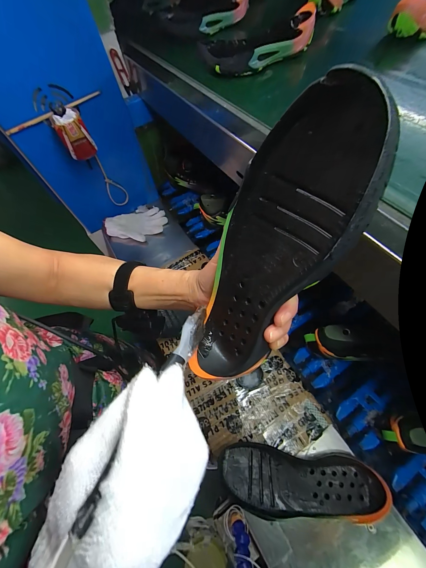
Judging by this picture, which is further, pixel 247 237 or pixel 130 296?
pixel 130 296

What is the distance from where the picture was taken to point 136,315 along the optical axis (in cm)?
32.3

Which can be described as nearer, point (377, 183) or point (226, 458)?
point (377, 183)

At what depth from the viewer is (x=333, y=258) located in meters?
0.137

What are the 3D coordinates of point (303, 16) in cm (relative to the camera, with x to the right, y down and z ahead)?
(17.5, -51.4, 43.9)

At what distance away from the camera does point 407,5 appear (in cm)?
40.8

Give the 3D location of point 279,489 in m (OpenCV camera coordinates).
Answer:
(0.122, 0.377, 0.419)

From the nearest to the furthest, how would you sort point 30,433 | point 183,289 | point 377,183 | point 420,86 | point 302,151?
1. point 377,183
2. point 302,151
3. point 30,433
4. point 183,289
5. point 420,86

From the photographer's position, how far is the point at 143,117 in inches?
24.82

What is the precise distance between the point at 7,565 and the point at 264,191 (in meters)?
0.301

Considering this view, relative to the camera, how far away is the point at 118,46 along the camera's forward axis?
1.753ft

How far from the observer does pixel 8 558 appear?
0.144m

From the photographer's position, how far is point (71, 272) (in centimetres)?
29.4

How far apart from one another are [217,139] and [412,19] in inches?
17.01

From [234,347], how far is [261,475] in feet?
1.170

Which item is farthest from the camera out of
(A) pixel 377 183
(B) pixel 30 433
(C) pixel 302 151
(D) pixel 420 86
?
(D) pixel 420 86

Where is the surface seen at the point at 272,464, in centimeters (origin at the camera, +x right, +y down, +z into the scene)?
(11.4, 34.3, 43.4)

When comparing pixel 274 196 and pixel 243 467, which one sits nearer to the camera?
pixel 274 196

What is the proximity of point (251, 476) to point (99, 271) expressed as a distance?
1.491 ft

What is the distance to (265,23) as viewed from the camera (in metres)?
0.753

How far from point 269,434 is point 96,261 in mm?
470

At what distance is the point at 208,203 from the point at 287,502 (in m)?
0.721

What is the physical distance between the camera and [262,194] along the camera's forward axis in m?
0.180
